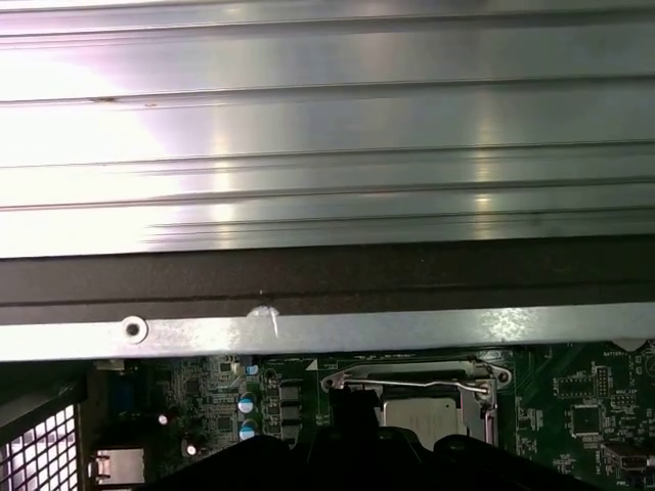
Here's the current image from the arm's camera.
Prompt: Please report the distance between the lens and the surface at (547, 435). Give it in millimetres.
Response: 219

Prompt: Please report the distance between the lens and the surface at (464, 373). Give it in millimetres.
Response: 217

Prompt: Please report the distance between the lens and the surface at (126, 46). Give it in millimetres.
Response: 239

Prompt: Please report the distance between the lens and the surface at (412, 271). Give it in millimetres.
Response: 69

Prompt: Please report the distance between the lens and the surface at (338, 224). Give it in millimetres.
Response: 248

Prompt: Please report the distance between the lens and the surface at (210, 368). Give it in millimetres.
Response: 220

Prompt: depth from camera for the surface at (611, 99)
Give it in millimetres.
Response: 241

